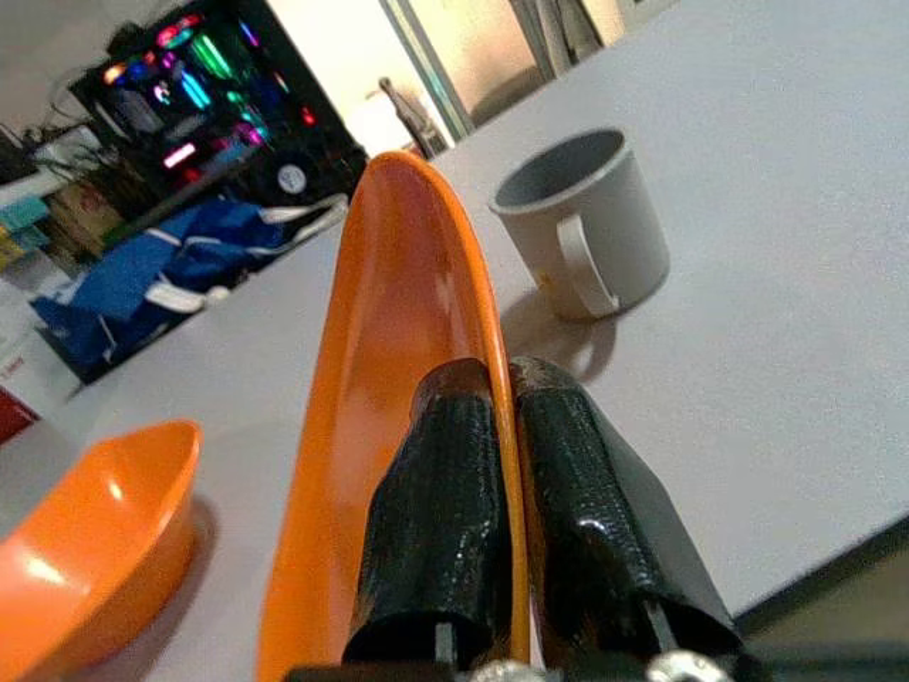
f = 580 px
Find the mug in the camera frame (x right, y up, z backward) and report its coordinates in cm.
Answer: (5.8, 5.8, -27.2)
